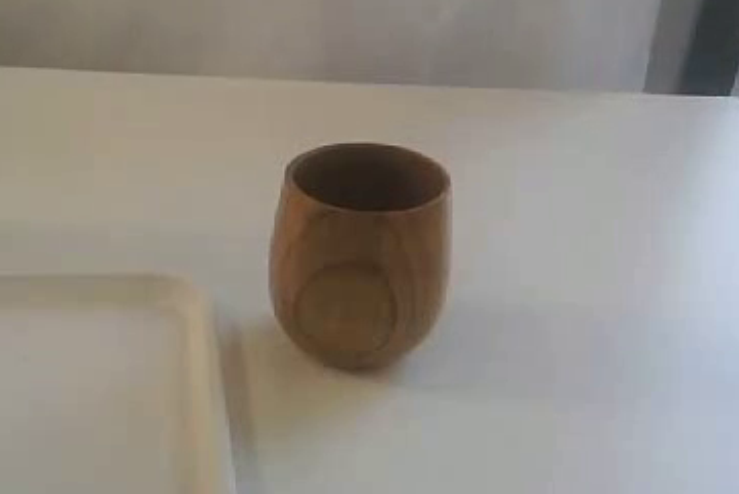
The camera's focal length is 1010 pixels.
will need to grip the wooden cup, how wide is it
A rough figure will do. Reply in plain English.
Around 0.08 metres across.
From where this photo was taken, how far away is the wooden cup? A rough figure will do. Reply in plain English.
About 0.41 metres from the camera.
